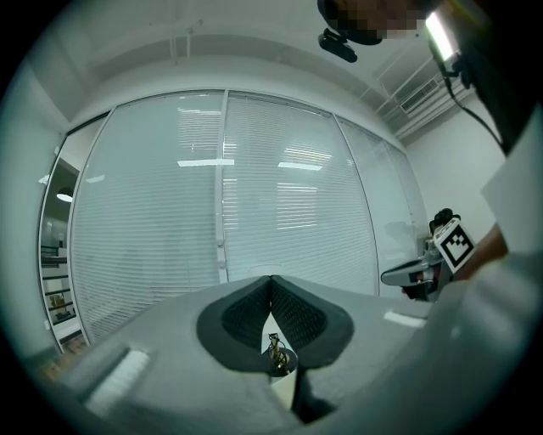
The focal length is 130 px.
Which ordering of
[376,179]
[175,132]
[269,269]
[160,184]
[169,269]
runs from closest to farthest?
[269,269] < [169,269] < [160,184] < [175,132] < [376,179]

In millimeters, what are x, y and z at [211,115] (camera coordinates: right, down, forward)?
(-403, -671, 676)

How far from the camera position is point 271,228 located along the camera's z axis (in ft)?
2.105

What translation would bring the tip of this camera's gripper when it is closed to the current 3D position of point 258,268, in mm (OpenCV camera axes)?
(-46, 93, 226)

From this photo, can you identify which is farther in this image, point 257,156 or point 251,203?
point 257,156

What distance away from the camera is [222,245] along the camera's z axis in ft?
1.789

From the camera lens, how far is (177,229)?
510 millimetres

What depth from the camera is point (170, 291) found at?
44.0 centimetres

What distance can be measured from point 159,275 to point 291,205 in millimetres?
752

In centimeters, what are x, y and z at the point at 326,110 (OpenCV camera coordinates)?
(55.5, -108.1, 104.2)

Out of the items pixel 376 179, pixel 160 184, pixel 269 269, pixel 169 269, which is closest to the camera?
pixel 269 269

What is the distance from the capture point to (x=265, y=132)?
2.510 feet

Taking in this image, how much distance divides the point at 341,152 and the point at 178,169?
1190mm

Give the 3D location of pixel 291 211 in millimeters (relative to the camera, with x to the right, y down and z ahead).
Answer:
(105, -21, 693)

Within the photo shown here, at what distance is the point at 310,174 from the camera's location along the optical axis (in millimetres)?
789

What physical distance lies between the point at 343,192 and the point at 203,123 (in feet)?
3.457

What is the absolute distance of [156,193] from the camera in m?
0.504

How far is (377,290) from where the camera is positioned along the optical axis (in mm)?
783

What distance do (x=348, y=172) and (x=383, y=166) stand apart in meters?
0.771

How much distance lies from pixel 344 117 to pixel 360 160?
23.84 inches

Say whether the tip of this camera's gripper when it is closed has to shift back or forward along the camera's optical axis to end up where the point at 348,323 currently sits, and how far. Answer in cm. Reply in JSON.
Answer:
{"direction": "back", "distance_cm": 6.9}

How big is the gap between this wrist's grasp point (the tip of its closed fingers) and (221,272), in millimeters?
510

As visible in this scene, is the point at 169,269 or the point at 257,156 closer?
the point at 169,269

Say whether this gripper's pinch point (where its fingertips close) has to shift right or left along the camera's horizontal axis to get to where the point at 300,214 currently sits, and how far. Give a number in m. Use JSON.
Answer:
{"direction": "right", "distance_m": 0.152}

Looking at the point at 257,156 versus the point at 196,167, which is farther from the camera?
the point at 257,156

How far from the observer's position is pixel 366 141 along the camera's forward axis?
1187 millimetres

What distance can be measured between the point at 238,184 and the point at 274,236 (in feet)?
1.058
